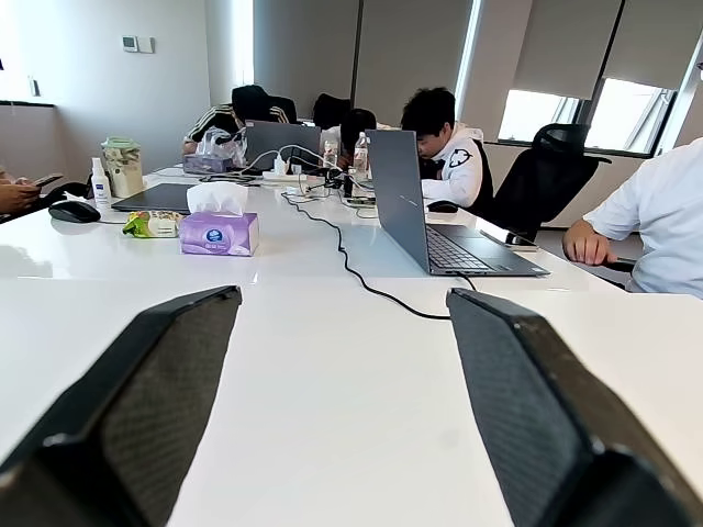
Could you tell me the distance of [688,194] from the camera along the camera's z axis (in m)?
0.859

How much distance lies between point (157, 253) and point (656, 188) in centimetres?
125.8

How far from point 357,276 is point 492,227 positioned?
23.85 inches

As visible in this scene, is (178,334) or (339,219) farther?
(339,219)

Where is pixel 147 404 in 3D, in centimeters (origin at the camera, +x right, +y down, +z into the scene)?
(-3.7, 2.2, 6.0)

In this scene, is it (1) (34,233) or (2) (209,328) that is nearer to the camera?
(2) (209,328)

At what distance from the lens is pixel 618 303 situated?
57.7 centimetres

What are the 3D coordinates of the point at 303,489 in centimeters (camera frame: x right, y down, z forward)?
(-3.6, 14.6, 23.5)

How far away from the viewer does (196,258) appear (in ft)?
1.958

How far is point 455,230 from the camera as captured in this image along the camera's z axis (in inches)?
35.92

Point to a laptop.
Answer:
(419, 209)

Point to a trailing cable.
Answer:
(363, 281)

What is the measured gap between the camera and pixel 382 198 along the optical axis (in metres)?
0.810

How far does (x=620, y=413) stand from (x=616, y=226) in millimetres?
1234

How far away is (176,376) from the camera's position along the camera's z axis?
6.8 centimetres

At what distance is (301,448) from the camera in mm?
265

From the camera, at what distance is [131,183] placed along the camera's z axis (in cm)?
93.4

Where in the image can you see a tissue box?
(219, 234)

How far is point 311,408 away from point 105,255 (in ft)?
1.632
